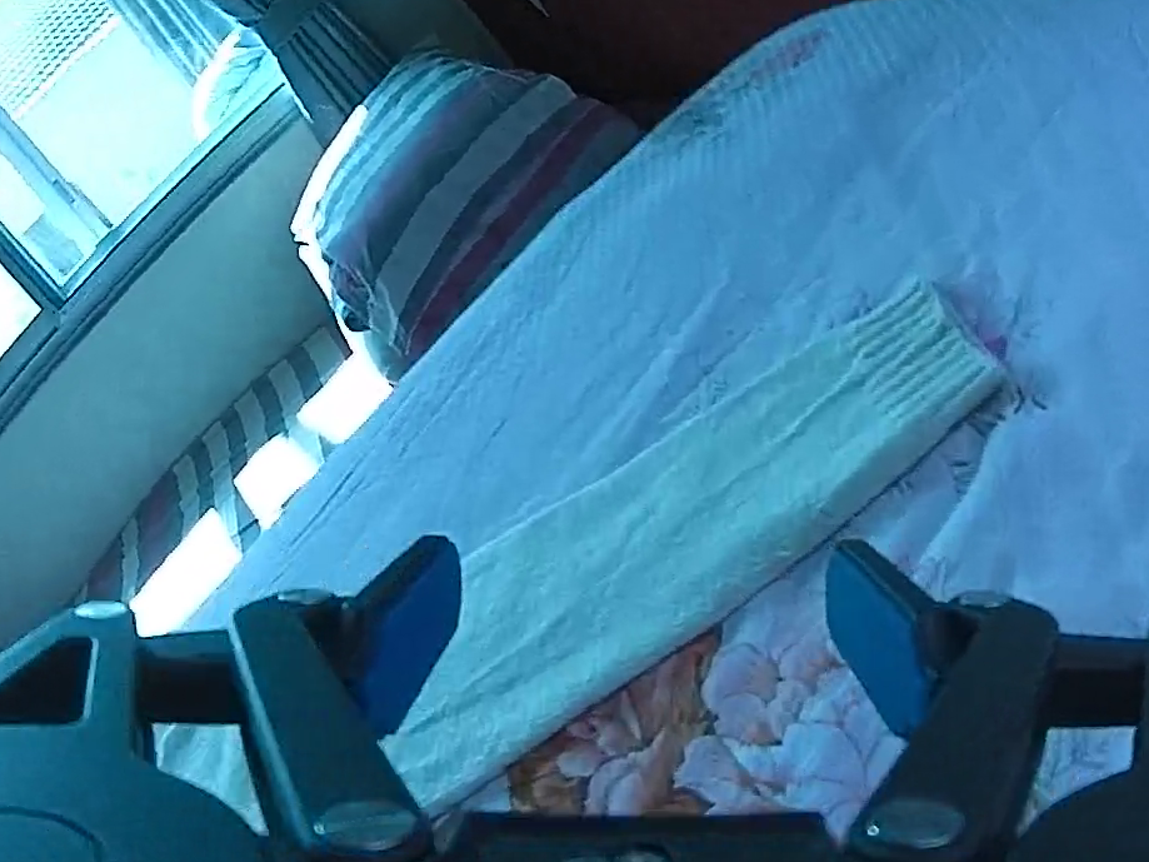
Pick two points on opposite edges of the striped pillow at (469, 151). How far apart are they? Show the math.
Real span ~ 45.2 cm
Opposite edges: (328, 291), (546, 75)
Span in pixels = sqrt((546 - 328)**2 + (291 - 75)**2) = 307 px
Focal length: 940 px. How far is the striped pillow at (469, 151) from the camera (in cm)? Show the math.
Depth = focal length * real span / span in pixels = 940 * 45.2 / 307 = 138.4 cm
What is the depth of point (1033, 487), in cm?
21.9
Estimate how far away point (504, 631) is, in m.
0.309
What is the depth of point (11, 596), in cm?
172.6
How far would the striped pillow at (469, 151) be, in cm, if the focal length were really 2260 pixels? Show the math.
Depth = focal length * real span / span in pixels = 2260 * 45.2 / 307 = 332.7 cm
